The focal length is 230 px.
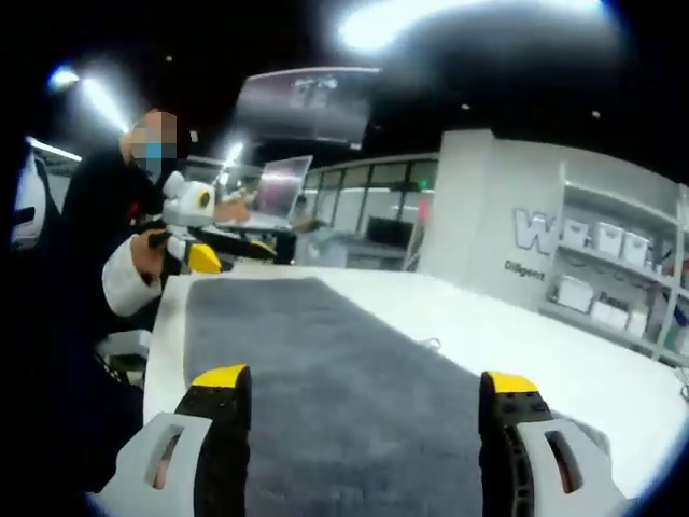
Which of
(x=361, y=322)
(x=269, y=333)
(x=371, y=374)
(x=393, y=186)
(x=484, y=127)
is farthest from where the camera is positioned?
(x=393, y=186)

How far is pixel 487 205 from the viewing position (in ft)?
8.029

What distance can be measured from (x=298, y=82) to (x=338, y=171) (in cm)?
527.9

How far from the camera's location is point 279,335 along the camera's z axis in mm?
293

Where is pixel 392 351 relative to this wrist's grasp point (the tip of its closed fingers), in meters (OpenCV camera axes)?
(0.036, 0.066, 0.189)

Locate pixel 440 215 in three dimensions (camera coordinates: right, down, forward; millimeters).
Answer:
(1035, -674, 2757)

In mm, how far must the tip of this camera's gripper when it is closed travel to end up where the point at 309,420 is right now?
99

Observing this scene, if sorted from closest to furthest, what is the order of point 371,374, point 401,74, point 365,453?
point 365,453 < point 371,374 < point 401,74

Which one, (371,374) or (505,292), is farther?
(505,292)

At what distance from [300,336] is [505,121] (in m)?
3.137

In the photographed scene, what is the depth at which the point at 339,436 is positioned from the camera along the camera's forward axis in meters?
0.150

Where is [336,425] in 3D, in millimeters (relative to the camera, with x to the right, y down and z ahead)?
(-21, 135, 161)

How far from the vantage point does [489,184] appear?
2.403 meters

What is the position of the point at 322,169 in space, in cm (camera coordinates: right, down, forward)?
(-107.6, -280.7, 599.9)

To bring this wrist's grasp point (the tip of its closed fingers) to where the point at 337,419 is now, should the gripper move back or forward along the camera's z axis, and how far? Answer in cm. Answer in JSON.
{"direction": "forward", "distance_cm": 4.2}

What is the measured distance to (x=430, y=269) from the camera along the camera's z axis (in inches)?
112.34

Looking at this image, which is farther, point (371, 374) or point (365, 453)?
point (371, 374)

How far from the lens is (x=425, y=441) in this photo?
153 millimetres

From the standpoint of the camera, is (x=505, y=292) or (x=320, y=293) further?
(x=505, y=292)

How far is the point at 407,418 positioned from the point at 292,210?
2.186ft

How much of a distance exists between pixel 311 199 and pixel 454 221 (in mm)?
4628

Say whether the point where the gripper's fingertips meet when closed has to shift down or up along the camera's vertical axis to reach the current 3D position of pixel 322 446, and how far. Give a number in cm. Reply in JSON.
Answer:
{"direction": "down", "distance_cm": 8.2}

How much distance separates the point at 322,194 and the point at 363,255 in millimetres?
4017

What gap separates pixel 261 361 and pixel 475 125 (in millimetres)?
3343

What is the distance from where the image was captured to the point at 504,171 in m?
2.254

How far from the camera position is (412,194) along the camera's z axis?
12.930 feet

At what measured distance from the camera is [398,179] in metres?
4.184
